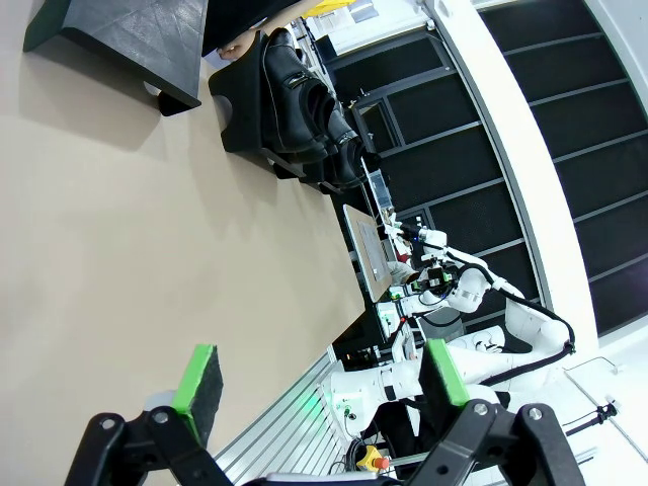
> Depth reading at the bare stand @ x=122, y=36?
10.3in.
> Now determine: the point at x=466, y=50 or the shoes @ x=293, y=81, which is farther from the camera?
The point at x=466, y=50.
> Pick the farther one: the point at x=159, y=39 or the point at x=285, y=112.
The point at x=285, y=112.
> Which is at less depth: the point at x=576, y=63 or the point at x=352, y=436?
The point at x=352, y=436.
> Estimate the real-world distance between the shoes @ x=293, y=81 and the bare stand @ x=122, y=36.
13.8in.
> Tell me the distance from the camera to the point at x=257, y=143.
22.5in.
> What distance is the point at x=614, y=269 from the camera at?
144.4in.
